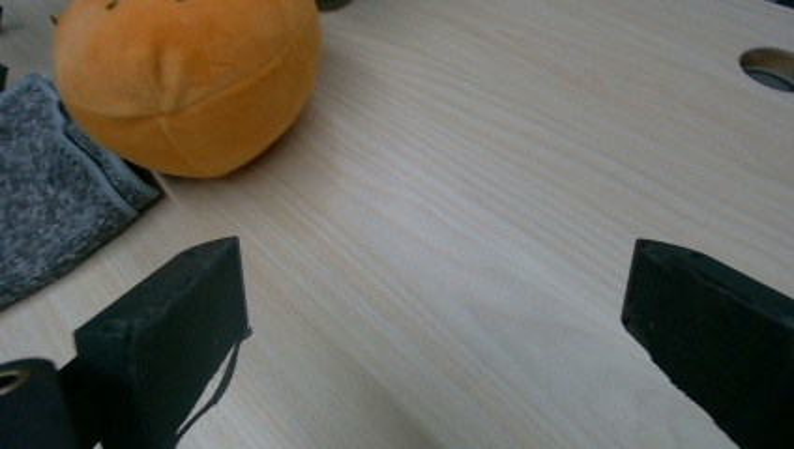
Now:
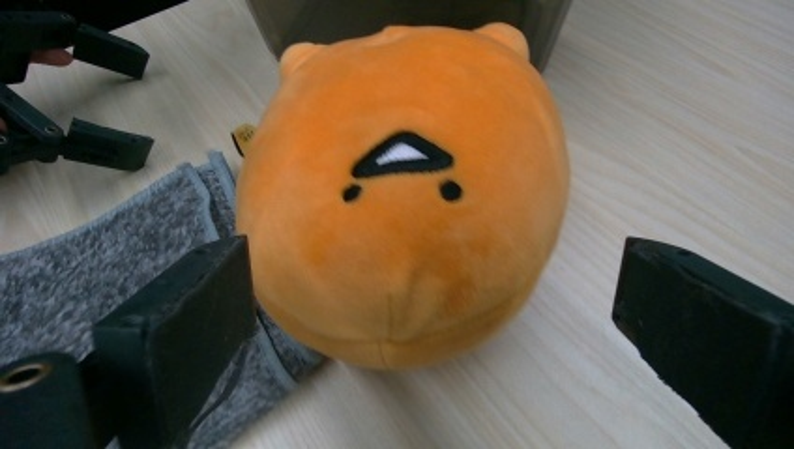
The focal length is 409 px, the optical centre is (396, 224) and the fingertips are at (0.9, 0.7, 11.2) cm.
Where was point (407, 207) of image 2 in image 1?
[147, 5]
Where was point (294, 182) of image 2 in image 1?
[79, 14]
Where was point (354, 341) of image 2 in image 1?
[138, 118]
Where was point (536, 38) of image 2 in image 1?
out of view
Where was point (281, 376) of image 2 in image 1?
[116, 200]
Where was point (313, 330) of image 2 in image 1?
[105, 114]
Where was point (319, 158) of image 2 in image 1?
out of view
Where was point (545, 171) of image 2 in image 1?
out of view
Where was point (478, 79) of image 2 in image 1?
out of view
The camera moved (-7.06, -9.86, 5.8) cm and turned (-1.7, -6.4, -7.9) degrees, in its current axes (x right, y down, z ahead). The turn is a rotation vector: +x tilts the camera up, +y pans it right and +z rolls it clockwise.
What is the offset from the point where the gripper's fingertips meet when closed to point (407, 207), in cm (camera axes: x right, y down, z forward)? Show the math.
In image 1: (147, 5)
Lens distortion: small
Without the rotation = (147, 5) rotated by (1.7, 6.4, 7.9) degrees = (233, -26)
Shift in y = -26 - 207 = -233 px
Pixels from centre = -26 - 224 = -250 px
Depth = (focal length × move down - pixels from centre × move ahead) / shift = (409 × (-9.86) - (-250) × 5.8) / (-233) = (-4032.74 - (-1450)) / (-233) = -2582.74 / (-233) = 11.1 cm
Right of the camera = (x - centre x) × depth / focal length = (407 - 396) × 11.1 / 409 = 0.3 cm
Down from the camera = (y - centre y) × depth / focal length = (207 - 224) × 11.1 / 409 = -0.5 cm
Offset = (right, down, depth) - fingertips = (0.3, -0.5, 11.1) - (0.9, 0.7, 11.2) = (-0.6, -1.2, -0.1) cm
Between the fingers? maybe
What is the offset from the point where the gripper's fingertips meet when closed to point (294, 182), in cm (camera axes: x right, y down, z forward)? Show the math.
In image 1: (79, 14)
Lens distortion: small
Without the rotation = (79, 14) rotated by (1.7, 6.4, 7.9) degrees = (172, -22)
Shift in y = -22 - 182 = -204 px
Pixels from centre = -22 - 224 = -246 px
Depth = (focal length × move down - pixels from centre × move ahead) / shift = (409 × (-9.86) - (-246) × 5.8) / (-204) = (-4032.74 - (-1426.8)) / (-204) = -2605.94 / (-204) = 12.8 cm
Right of the camera = (x - centre x) × depth / focal length = (294 - 396) × 12.8 / 409 = -3.2 cm
Down from the camera = (y - centre y) × depth / focal length = (182 - 224) × 12.8 / 409 = -1.3 cm
Offset = (right, down, depth) - fingertips = (-3.2, -1.3, 12.8) - (0.9, 0.7, 11.2) = (-4.1, -2.0, 1.6) cm
Between the fingers? no
